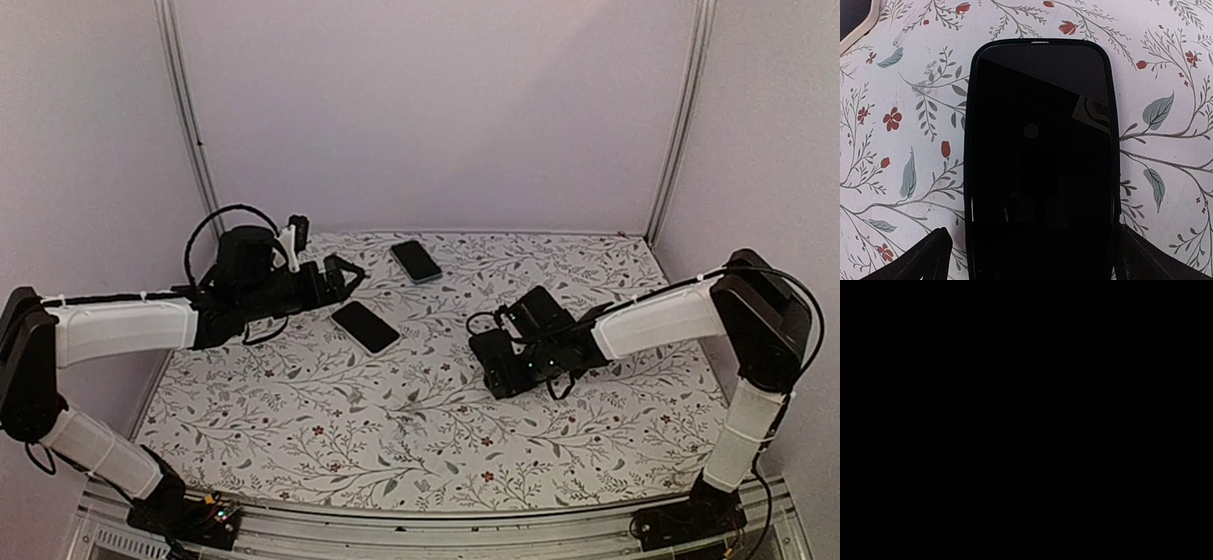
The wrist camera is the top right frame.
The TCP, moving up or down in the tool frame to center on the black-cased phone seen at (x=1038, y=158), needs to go 3.7 centimeters up.
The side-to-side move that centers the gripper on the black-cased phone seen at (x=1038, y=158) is 0.4 centimeters to the right.
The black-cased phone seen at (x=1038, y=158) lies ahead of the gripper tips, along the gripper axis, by 2.2 centimeters.
